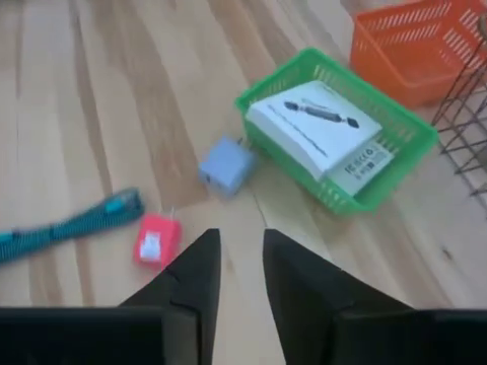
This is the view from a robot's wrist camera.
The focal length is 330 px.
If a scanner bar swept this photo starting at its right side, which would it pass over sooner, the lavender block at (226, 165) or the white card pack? the white card pack
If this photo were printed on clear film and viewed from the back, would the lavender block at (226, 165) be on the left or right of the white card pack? right
